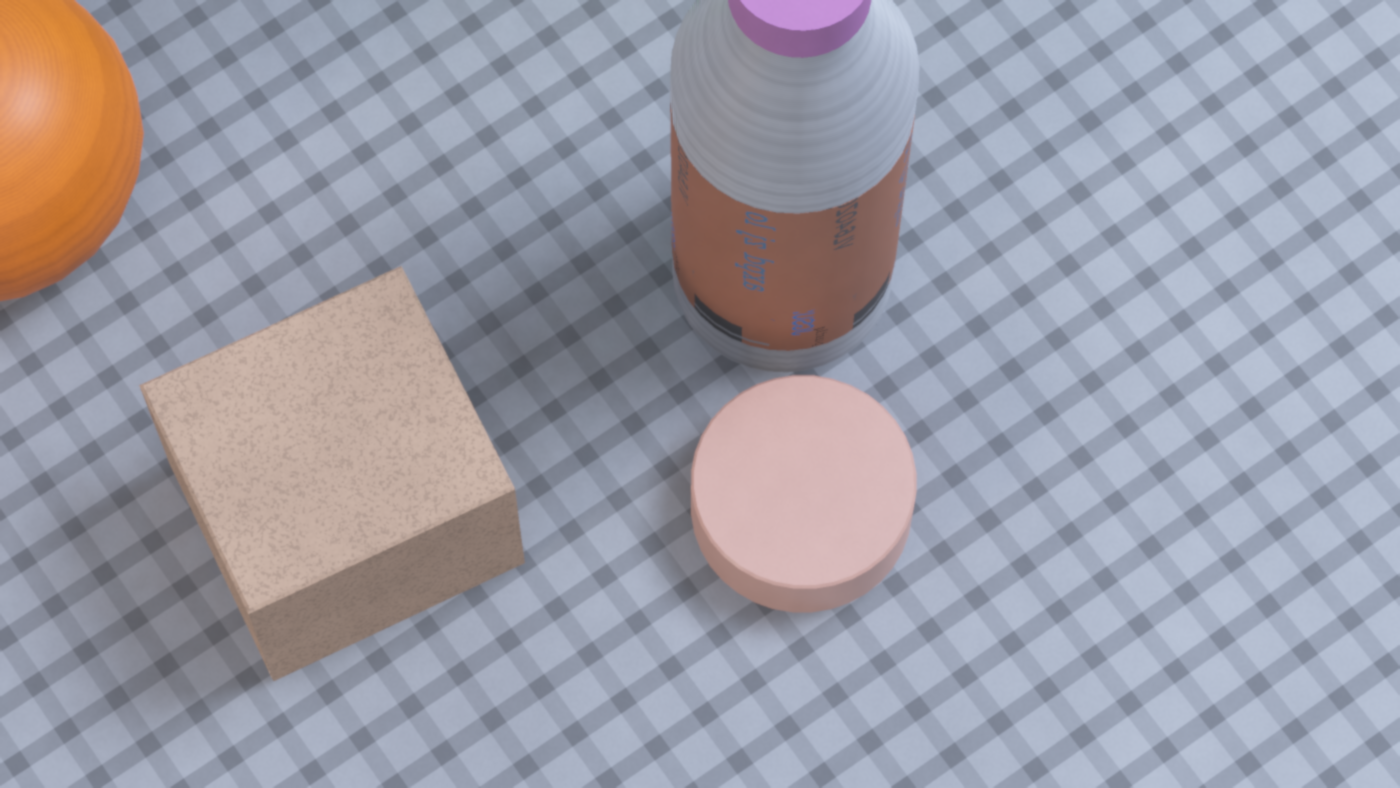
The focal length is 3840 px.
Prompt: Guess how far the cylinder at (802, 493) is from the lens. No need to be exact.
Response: Approximately 895 millimetres.

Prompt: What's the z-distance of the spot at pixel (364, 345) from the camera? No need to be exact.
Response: Approximately 869 millimetres.

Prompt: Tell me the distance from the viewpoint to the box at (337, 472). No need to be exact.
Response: Approximately 858 millimetres.

